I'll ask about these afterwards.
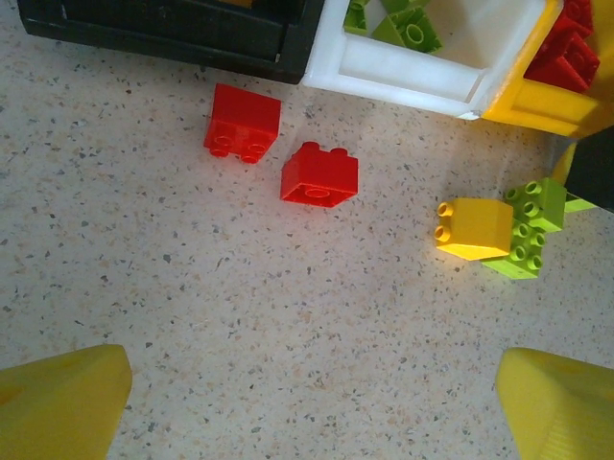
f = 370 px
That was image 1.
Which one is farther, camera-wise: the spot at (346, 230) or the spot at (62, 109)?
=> Probably the spot at (346, 230).
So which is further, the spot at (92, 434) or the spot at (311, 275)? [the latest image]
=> It's the spot at (311, 275).
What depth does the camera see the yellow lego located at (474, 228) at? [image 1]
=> Approximately 0.224 metres.
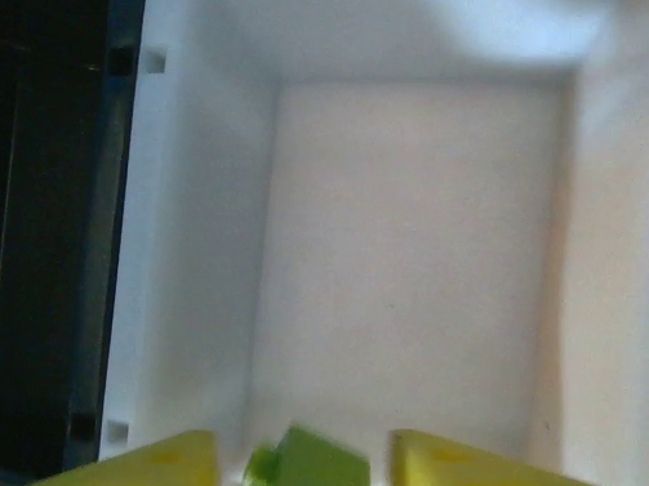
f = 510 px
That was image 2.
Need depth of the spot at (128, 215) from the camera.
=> About 0.117 metres.
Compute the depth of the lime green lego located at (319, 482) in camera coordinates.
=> About 0.089 metres.
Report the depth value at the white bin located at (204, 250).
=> The camera is 0.141 metres from the white bin located at (204, 250).
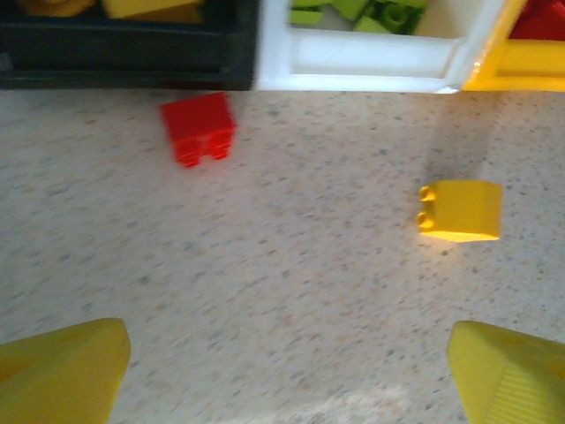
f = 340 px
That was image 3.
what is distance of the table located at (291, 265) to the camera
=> Somewhere near 0.191 metres.
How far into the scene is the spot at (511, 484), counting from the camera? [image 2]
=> I'd say 0.070 metres.
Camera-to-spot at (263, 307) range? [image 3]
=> It's roughly 0.184 metres from the lens.
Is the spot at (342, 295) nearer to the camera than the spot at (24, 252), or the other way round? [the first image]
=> The spot at (24, 252) sits closer.
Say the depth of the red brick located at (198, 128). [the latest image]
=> I'd say 0.157 metres.
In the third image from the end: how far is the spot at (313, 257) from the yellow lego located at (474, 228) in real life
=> Straight line: 0.100 metres.
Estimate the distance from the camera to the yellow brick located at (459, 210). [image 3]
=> It's about 0.194 metres away.
